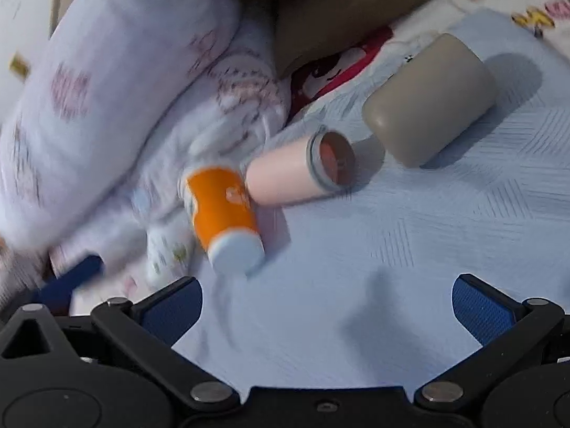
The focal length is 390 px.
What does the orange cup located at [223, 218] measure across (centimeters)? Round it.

Roughly 7 cm.

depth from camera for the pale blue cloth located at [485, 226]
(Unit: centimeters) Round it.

27 cm or so.

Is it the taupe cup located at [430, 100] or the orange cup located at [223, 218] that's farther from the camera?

That would be the orange cup.

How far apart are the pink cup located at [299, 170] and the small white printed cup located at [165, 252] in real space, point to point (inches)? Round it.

9 in or so.

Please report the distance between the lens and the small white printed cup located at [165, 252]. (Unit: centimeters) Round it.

Roughly 47 cm from the viewpoint.

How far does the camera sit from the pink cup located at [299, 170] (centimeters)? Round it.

Maybe 36 cm.

